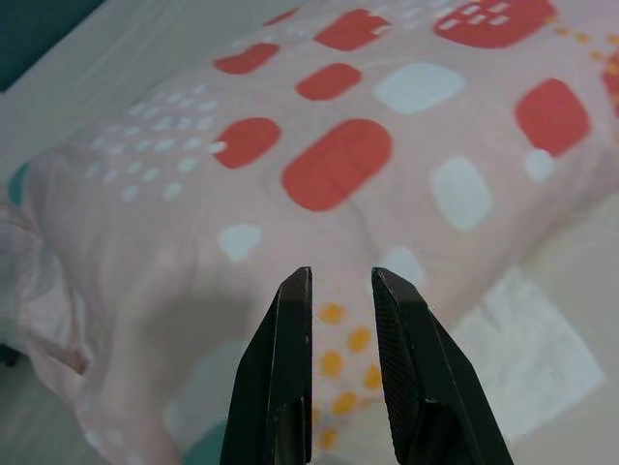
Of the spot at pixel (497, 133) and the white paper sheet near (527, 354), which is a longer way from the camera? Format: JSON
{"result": "white paper sheet near (527, 354)"}
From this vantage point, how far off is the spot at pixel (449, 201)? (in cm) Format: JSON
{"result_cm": 24.6}
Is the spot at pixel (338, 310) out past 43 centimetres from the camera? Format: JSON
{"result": false}
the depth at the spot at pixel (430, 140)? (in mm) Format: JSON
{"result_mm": 255}
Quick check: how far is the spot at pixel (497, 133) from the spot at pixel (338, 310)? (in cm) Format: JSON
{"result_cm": 15.8}
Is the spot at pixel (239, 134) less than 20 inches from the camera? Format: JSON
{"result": true}
